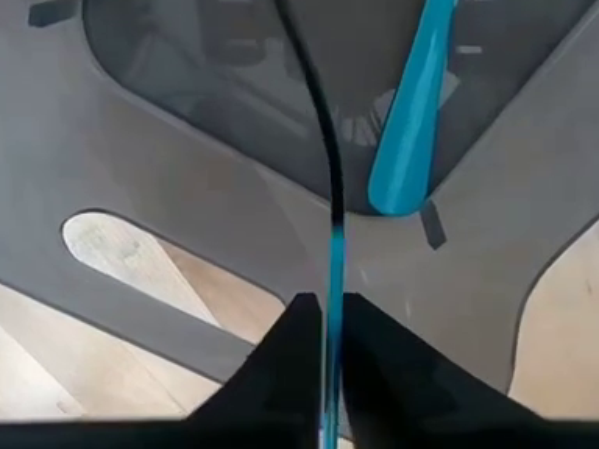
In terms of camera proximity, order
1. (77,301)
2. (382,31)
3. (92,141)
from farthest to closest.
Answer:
(77,301) > (92,141) > (382,31)

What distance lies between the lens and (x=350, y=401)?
9.7 cm

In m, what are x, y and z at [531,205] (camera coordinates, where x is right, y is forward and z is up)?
(0.073, 0.163, 0.006)

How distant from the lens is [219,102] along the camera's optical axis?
0.156m

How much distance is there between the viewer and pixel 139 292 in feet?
0.666

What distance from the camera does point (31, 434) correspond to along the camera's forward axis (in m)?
0.035

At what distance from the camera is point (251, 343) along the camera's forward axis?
8.45 inches

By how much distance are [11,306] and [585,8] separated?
23.1cm

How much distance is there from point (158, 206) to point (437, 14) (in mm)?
109

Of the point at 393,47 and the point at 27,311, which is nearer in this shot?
the point at 393,47

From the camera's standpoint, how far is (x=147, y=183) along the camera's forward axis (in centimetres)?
17.6

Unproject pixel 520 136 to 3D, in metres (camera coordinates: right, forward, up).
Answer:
(0.064, 0.151, 0.026)

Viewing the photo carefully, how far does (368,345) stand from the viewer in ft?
0.270

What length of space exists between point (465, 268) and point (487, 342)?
3.8 cm

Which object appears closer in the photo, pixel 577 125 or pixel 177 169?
pixel 577 125

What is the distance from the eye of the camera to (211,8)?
5.61 inches

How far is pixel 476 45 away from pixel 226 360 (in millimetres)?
156
